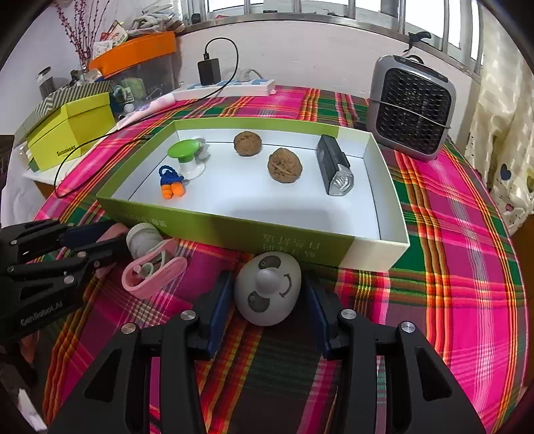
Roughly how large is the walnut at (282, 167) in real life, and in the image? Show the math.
Real size ≈ 2.9 cm
Opposite edges: (271, 177), (296, 156)
Apparent size = √((296 − 271)² + (177 − 156)²) = 33 px
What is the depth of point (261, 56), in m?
0.425
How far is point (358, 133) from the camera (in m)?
0.187
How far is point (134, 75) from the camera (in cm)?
35.4
